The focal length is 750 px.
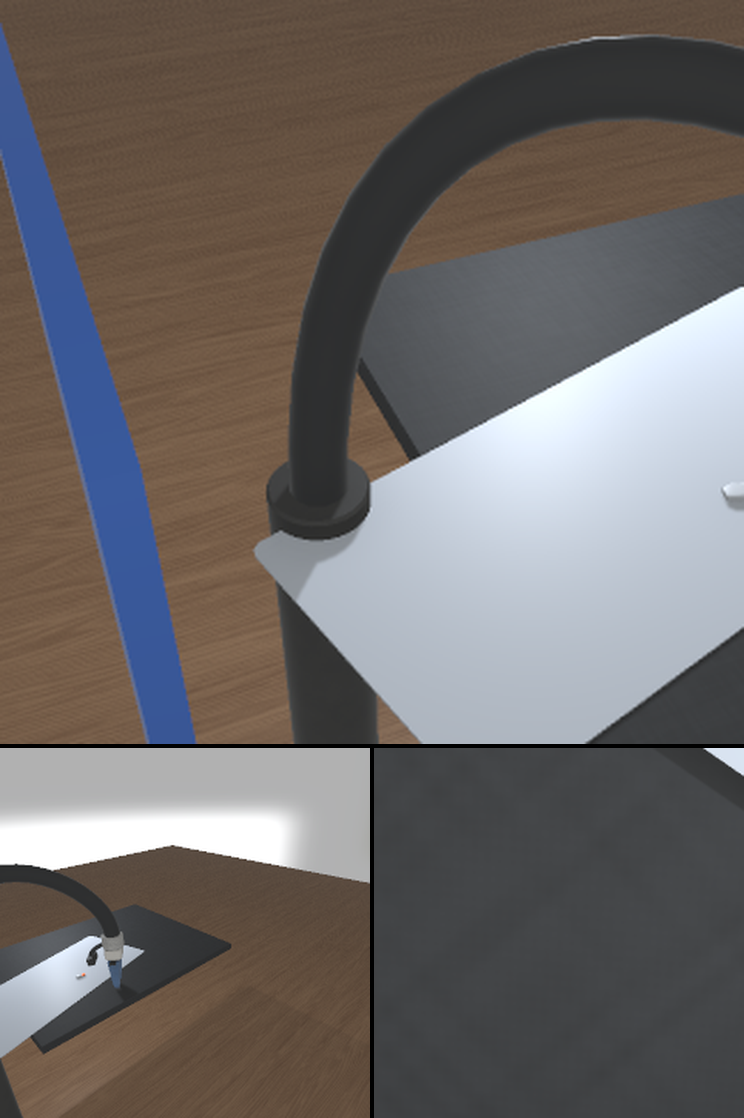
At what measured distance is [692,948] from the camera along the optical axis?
101 millimetres

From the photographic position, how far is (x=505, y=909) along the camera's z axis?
104 mm

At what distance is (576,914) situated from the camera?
4.04 inches

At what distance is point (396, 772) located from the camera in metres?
0.103

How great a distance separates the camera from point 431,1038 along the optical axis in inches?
4.34
